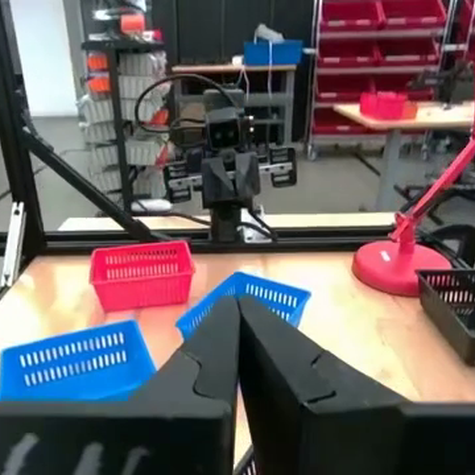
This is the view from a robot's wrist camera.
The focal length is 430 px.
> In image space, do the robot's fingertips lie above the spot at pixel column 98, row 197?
No.
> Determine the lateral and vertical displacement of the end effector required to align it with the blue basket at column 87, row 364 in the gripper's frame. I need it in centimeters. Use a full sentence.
Aligning the claw with the blue basket at column 87, row 364 in the tool frame takes 13 cm left and 25 cm down.
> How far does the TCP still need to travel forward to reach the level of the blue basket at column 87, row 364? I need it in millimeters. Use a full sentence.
The along-axis distance from the fingertips to the blue basket at column 87, row 364 works out to 320 mm.
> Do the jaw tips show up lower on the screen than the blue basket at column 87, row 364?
No.
